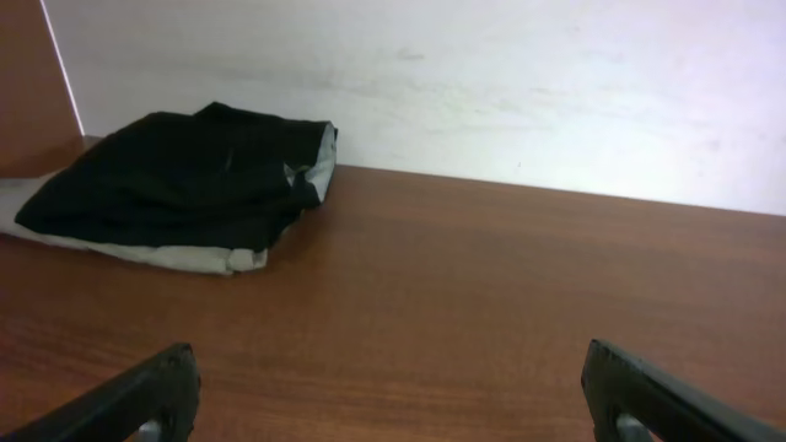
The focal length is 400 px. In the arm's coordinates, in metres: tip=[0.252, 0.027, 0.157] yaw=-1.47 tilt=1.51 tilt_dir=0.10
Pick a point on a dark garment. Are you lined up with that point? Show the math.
Dark garment: pixel (178, 183)
Spot straight below the gripper: below the picture
Gap right in the picture: about -0.196 m
Gap up in the picture: about 0.276 m
Picture right, in the arm's axes = (cos(yaw), sin(yaw)) = (cos(-1.47), sin(-1.47)) = (0.101, -0.995)
Picture up, in the arm's axes = (-sin(yaw), cos(yaw)) = (0.995, 0.101)
Move = gap right * picture right + gap up * picture up = -0.196 * (0.101, -0.995) + 0.276 * (0.995, 0.101) = (0.255, 0.223) m
Target = tip + move = (0.252, 0.027) + (0.255, 0.223) = (0.507, 0.250) m
Length of the move = sqrt(0.255^2 + 0.223^2) = 0.339 m
Lined up (within 0.02 m)? 0.339 >= 0.02, so no
